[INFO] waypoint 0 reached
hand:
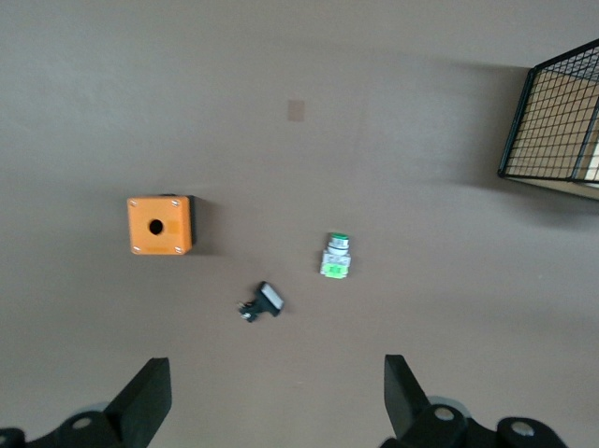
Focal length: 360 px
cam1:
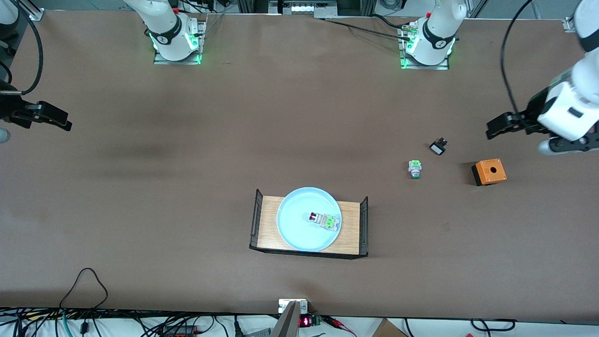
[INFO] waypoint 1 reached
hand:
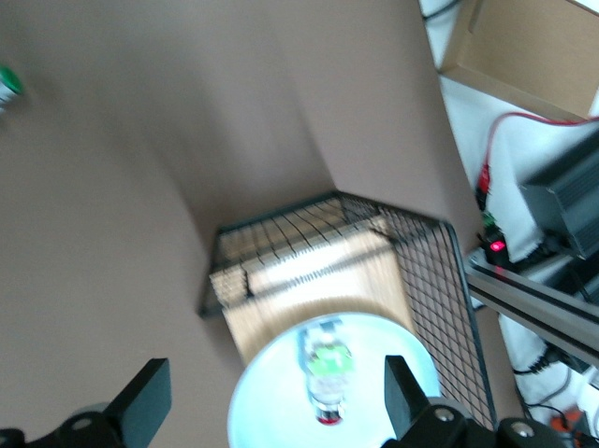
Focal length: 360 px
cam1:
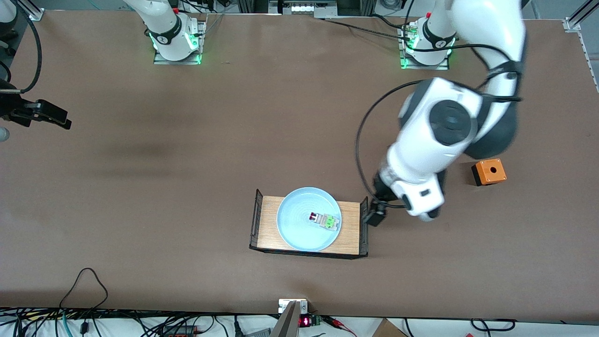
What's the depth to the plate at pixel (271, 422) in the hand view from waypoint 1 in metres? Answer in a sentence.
The camera is 0.309 metres from the plate at pixel (271, 422) in the hand view from waypoint 1.

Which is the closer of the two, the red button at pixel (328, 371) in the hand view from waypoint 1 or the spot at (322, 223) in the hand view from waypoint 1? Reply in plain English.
The red button at pixel (328, 371) in the hand view from waypoint 1, it seems.

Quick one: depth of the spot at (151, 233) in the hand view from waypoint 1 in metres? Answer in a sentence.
The depth is 0.423 metres.

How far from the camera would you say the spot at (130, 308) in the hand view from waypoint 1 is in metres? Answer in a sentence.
It's about 0.434 metres away.

